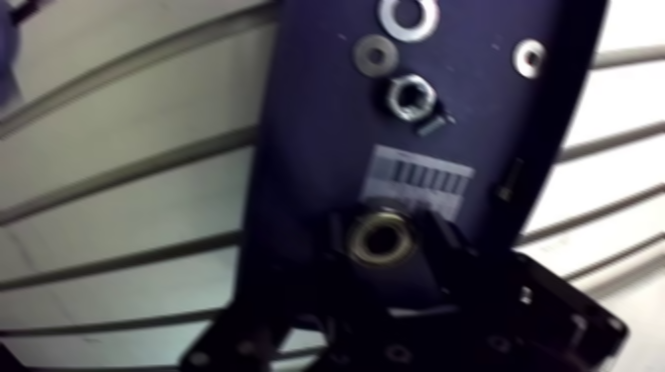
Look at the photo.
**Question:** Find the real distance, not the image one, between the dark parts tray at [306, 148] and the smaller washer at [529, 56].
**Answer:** approximately 4.4 inches

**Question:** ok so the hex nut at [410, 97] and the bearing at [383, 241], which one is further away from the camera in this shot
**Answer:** the bearing

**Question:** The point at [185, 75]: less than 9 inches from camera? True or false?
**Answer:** true

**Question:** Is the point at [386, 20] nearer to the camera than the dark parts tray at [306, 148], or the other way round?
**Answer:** the point at [386, 20]

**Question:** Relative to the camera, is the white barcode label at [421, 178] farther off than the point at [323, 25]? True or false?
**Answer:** true

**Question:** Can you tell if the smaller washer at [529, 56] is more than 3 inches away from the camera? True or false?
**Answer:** true

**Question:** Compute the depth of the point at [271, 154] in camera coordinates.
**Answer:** approximately 6.5 inches

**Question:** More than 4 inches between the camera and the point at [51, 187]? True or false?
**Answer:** true

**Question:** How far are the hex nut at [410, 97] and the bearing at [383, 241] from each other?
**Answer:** approximately 2.7 inches

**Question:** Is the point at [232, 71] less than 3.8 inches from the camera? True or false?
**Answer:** false

